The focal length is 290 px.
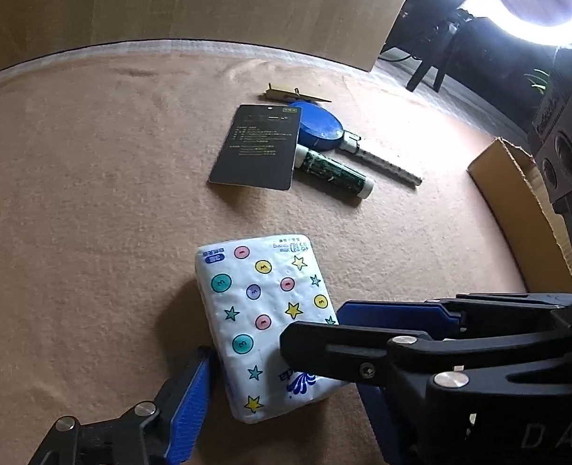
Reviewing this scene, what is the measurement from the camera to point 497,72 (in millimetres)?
564

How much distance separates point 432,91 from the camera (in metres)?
0.49

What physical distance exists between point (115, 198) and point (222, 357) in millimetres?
110

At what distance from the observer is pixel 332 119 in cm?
23.3

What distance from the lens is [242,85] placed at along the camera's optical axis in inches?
9.62

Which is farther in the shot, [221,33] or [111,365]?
[221,33]

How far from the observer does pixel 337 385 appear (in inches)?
4.13

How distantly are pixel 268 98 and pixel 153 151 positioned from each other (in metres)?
0.12

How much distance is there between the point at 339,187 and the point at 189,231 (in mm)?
111

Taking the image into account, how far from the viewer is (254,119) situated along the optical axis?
0.21 meters

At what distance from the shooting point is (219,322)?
0.348 ft

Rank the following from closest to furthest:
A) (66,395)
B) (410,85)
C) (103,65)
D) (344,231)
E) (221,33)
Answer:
(66,395) → (344,231) → (103,65) → (221,33) → (410,85)

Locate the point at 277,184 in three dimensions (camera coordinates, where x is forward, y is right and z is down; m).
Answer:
(0.164, -0.005, -0.027)

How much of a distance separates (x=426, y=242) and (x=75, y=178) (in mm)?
254

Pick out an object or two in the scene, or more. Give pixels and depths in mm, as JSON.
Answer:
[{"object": "white tissue pack", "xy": [259, 307], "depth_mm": 111}, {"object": "cardboard box", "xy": [516, 208], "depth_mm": 262}]

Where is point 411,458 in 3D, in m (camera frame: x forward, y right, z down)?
(0.059, 0.037, 0.064)

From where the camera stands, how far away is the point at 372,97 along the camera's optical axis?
0.33 metres

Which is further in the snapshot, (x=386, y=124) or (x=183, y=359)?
(x=386, y=124)
